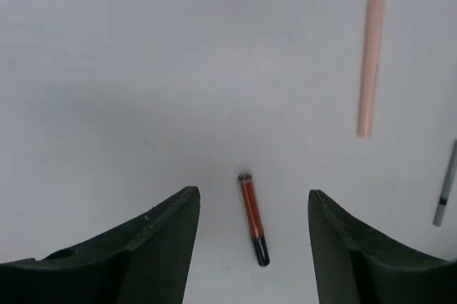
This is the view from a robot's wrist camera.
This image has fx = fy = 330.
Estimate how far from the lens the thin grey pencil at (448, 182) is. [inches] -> 17.1
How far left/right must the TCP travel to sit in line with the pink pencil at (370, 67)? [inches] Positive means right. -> 4.1
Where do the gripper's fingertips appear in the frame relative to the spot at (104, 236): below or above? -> above
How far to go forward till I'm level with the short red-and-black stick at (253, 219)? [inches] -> 2.6
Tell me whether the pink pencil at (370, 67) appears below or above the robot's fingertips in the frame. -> above
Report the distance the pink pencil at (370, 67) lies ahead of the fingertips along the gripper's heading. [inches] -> 6.9
